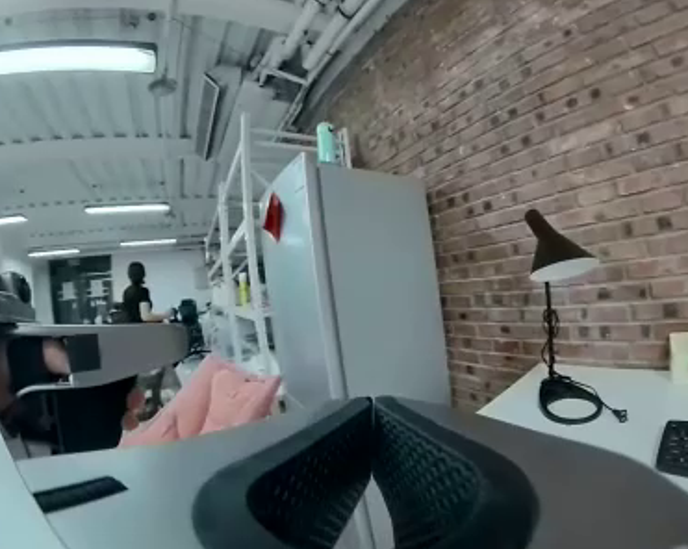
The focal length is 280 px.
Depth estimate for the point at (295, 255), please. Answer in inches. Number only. 35.3
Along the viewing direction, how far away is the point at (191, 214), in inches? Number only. 151.5
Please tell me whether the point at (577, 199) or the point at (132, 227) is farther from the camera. point at (132, 227)
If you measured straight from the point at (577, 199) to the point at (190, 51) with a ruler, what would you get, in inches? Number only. 97.1
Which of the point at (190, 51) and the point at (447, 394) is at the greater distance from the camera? point at (190, 51)
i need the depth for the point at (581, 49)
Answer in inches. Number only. 20.4
